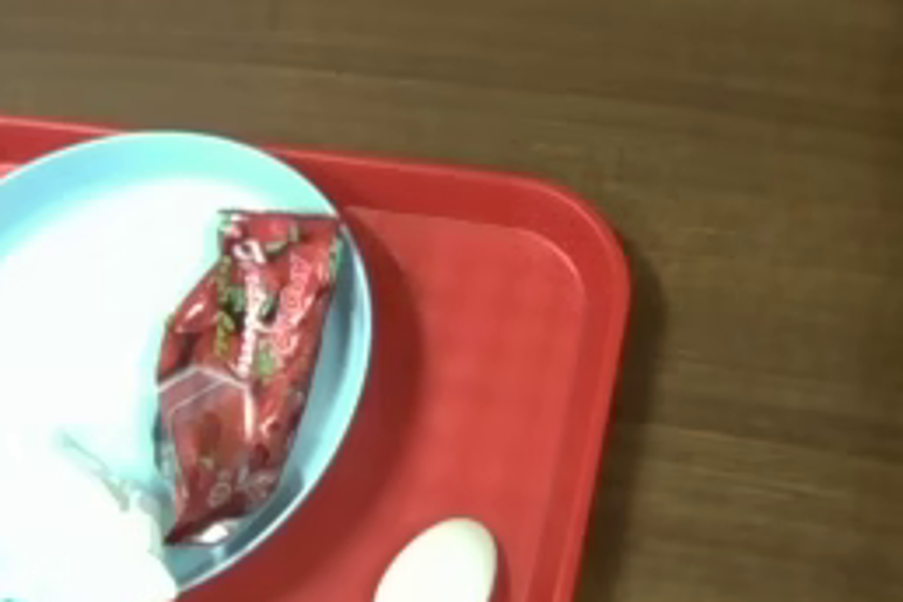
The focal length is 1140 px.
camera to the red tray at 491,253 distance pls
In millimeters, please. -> About 406 millimeters from the camera.
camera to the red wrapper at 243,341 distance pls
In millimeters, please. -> About 380 millimeters from the camera.
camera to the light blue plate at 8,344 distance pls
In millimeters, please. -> About 411 millimeters from the camera.
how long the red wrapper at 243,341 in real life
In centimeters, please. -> I'd guess 11.4 centimeters.
